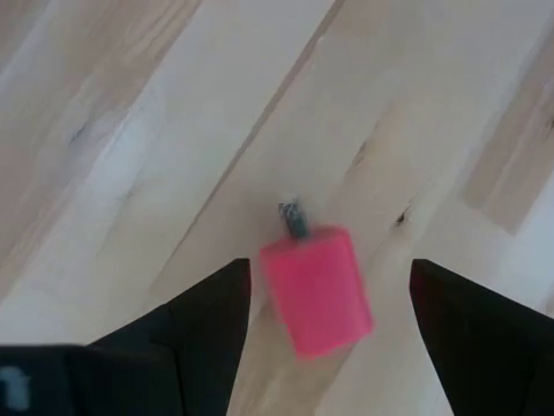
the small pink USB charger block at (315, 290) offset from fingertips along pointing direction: 0.02 meters
